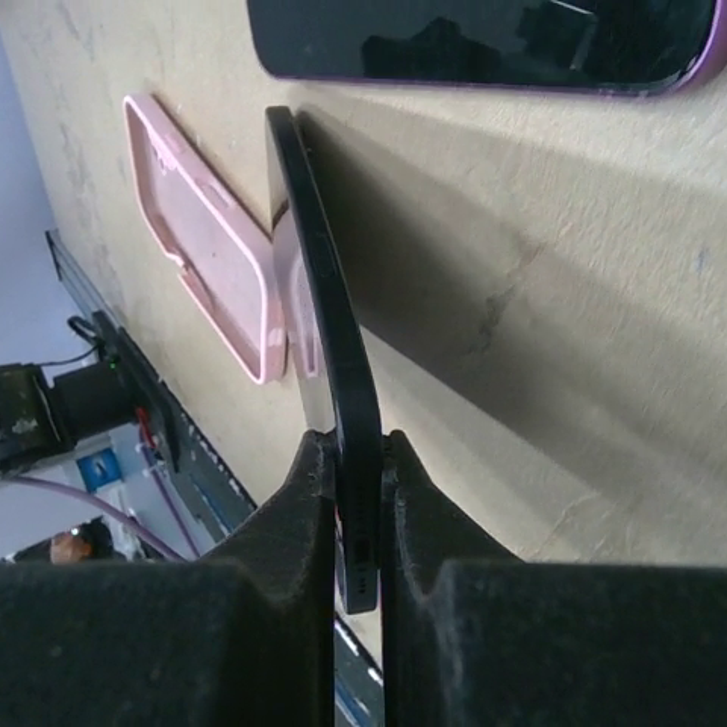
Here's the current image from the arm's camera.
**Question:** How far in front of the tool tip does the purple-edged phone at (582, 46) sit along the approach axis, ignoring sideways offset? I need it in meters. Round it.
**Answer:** 0.03 m

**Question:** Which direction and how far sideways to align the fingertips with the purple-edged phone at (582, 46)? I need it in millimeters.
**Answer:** 38 mm to the right

